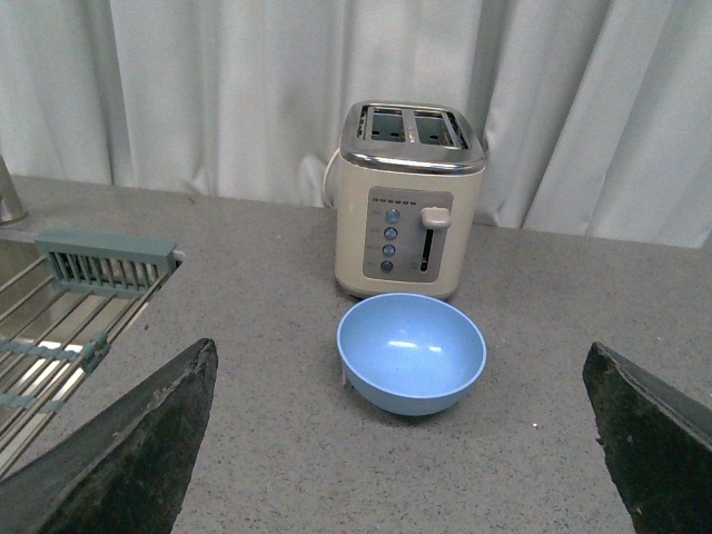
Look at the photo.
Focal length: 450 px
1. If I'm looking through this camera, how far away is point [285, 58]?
Depth: 628 mm.
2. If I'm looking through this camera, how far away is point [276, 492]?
Depth: 333 mm.
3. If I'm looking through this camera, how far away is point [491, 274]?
Depth: 606 mm.
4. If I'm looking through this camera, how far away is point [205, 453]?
Depth: 357 mm.
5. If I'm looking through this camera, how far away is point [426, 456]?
Depth: 367 mm.
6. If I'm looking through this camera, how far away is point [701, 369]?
Depth: 475 mm.
